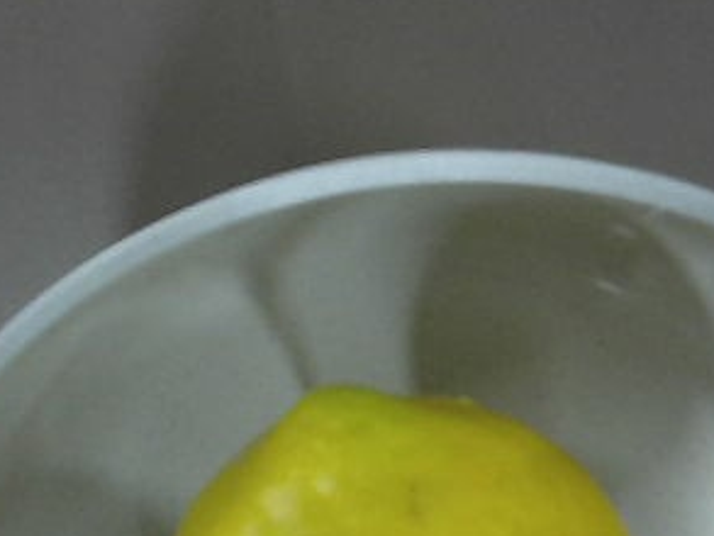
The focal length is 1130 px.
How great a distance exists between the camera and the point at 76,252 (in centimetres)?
19.7

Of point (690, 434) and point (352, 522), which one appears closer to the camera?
point (352, 522)

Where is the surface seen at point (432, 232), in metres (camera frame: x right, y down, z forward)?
(0.012, -0.006, 0.188)

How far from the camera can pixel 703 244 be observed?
0.18m

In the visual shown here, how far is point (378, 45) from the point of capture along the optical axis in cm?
18.6

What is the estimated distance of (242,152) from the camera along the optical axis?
0.19 metres

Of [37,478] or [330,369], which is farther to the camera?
[330,369]

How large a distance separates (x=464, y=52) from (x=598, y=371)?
2.35 inches

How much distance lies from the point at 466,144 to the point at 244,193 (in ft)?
0.16

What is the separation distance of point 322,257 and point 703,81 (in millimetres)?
69

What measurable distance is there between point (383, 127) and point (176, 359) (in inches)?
2.05

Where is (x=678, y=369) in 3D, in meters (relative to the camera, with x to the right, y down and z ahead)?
(0.055, 0.017, 0.195)

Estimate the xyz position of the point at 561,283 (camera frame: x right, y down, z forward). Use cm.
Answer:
(3.4, 0.3, 19.2)

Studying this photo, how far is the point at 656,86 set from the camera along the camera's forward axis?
0.19 metres

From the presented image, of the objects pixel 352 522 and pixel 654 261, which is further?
pixel 654 261

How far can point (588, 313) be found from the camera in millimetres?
194

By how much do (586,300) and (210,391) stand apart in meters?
0.07

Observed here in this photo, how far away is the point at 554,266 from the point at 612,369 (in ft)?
0.07

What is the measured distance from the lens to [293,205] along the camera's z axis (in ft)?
0.54

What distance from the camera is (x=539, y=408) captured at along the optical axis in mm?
201

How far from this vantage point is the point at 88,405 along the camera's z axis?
180 millimetres

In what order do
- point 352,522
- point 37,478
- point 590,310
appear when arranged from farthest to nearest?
point 590,310 → point 37,478 → point 352,522

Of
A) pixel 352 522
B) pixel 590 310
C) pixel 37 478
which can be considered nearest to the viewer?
pixel 352 522
